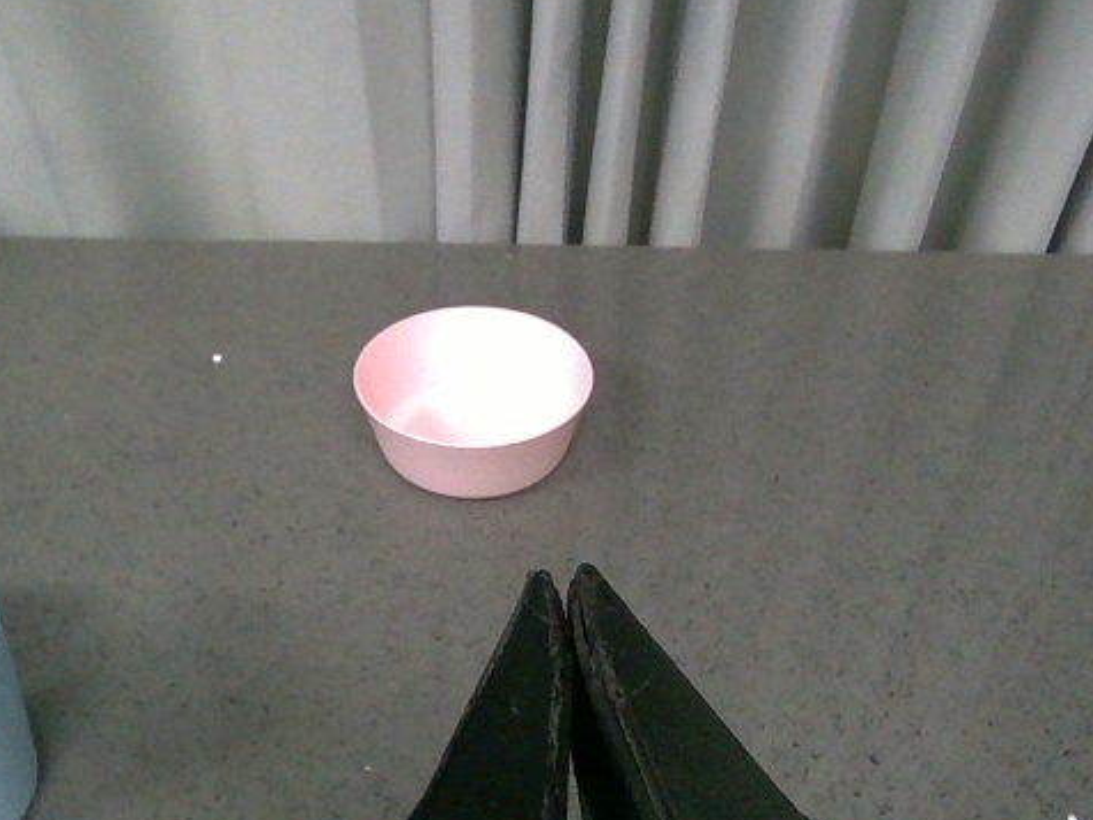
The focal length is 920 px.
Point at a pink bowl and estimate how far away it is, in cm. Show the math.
Pixel: (474, 393)
Edge pixels: (361, 403), (584, 403)
Span in the image = 584 - 361 = 223 px
True span ≈ 11.3 cm
Distance from the camera = focal length * true span / span in the image = 920 * 11.3 / 223 = 46.6 cm
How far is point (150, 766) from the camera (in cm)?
33.5
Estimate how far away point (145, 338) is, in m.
0.572
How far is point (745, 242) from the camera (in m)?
0.692
